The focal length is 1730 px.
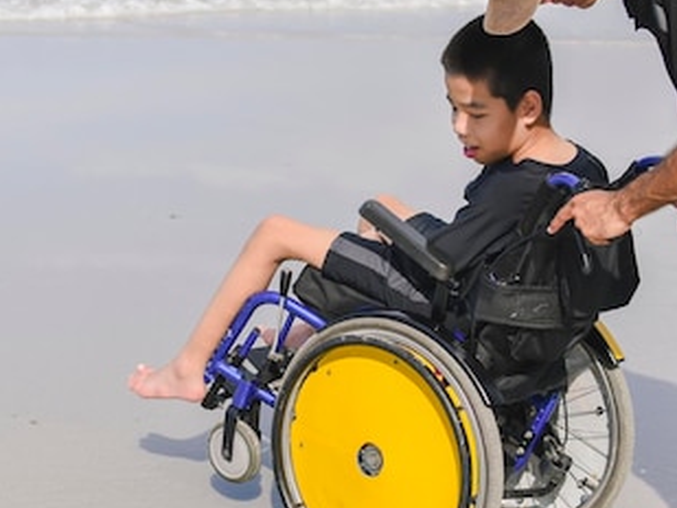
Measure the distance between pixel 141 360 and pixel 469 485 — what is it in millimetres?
1699

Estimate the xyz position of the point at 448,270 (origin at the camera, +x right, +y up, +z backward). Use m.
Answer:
(0.21, -0.03, -3.32)

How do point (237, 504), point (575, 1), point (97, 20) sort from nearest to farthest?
point (575, 1) → point (237, 504) → point (97, 20)

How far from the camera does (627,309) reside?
17.4 feet

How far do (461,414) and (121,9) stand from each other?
692 cm

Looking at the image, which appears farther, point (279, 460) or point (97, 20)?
point (97, 20)

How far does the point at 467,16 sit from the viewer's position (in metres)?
9.98

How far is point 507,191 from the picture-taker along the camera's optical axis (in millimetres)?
3369

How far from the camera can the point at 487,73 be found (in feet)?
11.1

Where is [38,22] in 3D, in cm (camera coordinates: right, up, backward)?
(-165, 127, -938)

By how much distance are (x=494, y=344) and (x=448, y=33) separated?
6030 millimetres

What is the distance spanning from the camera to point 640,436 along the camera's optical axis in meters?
4.43

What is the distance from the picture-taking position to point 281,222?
362 cm

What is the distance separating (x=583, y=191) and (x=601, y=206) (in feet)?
0.37

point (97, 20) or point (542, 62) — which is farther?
point (97, 20)

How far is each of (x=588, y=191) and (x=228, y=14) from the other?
6834mm

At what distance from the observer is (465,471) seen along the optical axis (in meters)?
3.29

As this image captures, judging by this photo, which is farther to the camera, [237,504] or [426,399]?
[237,504]

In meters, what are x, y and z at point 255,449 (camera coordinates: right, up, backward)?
(-0.18, -0.43, -3.79)

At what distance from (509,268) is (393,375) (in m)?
0.31

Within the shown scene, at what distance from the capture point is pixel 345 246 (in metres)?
3.56

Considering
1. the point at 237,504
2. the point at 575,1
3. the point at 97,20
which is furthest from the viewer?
the point at 97,20

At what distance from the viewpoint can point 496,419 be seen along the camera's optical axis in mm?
3536
